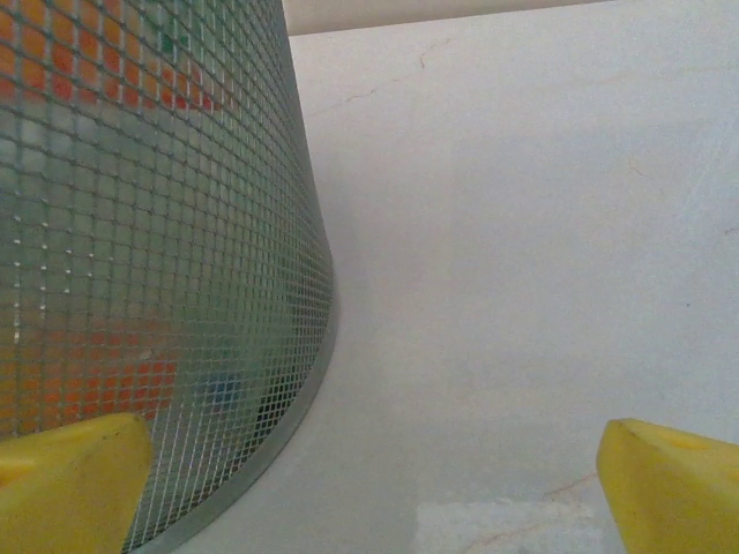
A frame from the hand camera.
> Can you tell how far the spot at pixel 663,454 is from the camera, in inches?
3.0in
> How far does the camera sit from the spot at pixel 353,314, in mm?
200mm
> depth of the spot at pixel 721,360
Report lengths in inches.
6.6in
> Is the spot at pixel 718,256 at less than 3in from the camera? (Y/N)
N
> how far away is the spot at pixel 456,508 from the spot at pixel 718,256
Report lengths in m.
0.158m
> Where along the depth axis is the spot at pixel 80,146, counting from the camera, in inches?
3.6in
